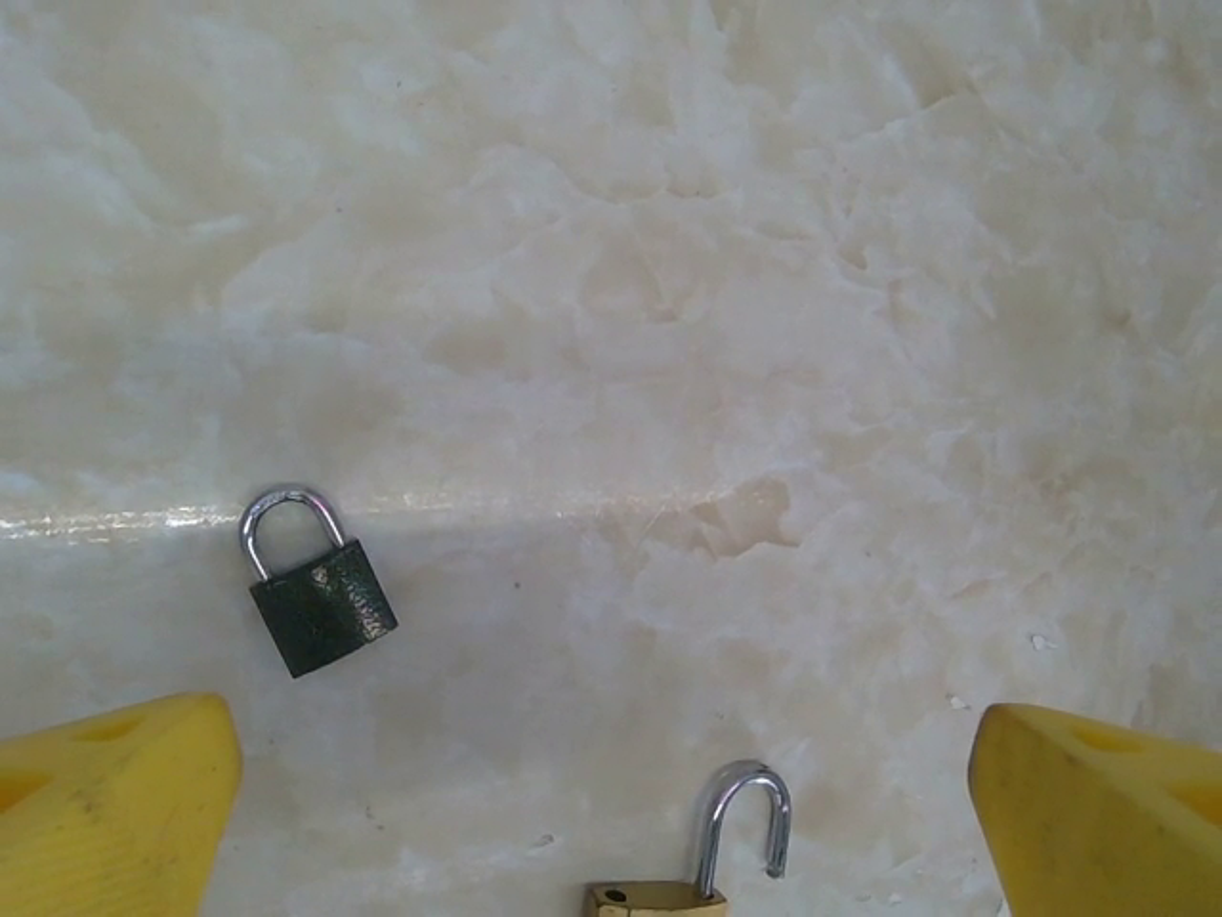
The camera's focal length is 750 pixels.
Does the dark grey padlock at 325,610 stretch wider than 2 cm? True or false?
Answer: True
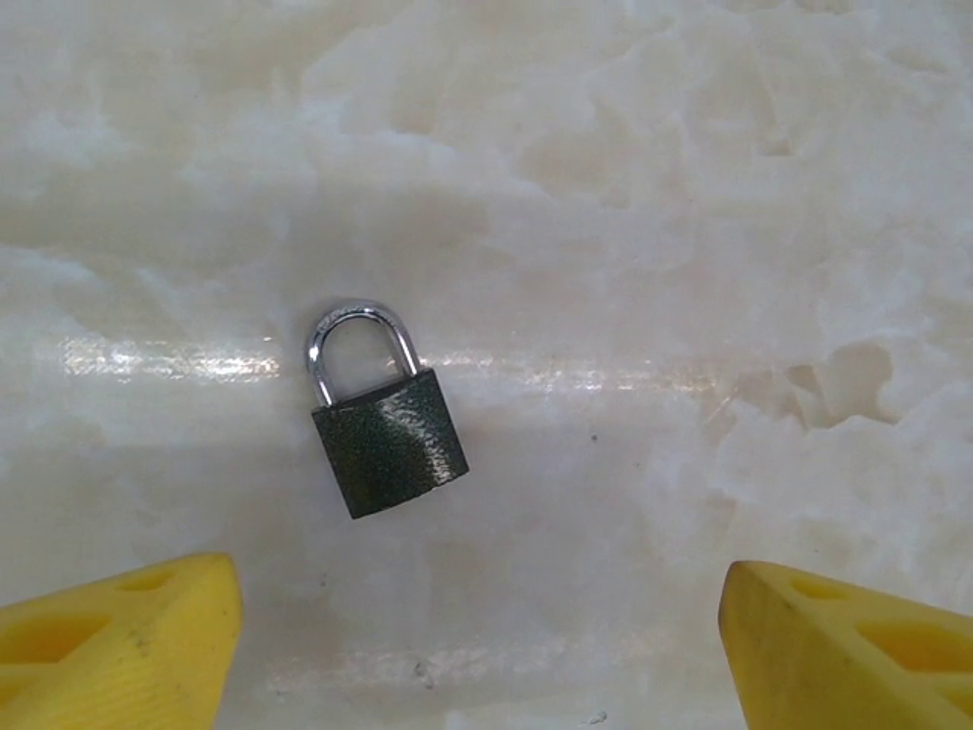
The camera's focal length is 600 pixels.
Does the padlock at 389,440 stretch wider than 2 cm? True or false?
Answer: True
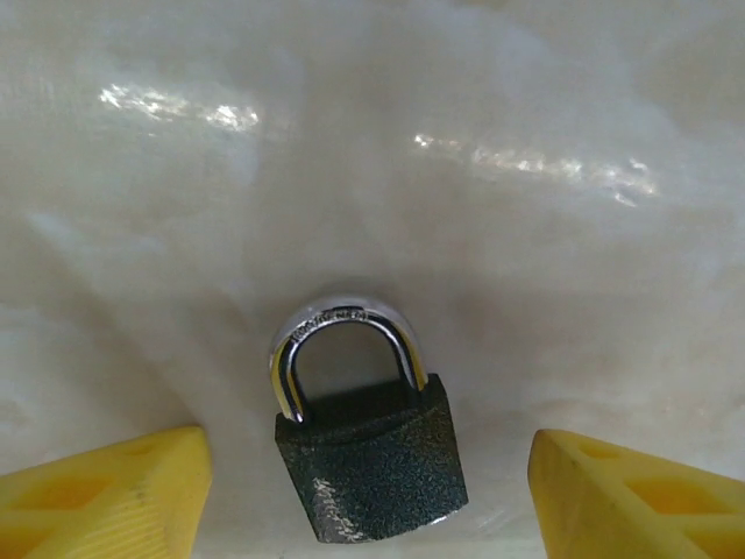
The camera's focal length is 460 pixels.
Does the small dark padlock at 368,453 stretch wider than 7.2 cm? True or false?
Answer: False
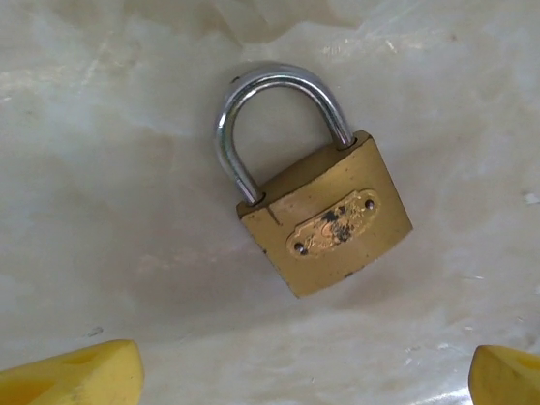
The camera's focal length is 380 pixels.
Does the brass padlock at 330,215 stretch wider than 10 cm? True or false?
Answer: False
